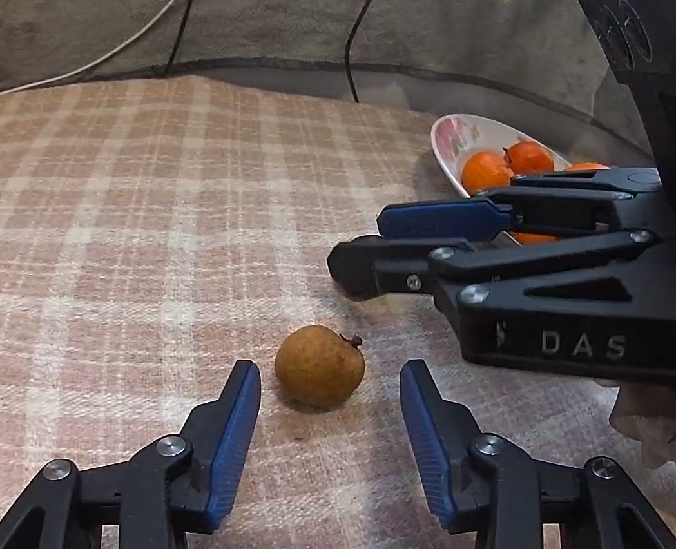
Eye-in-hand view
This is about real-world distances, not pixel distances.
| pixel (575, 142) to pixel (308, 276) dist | 18.5 inches |
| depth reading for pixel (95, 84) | 8.9 inches |
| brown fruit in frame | yes |
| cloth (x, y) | (93, 240) |
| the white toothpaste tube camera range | white toothpaste tube not found |
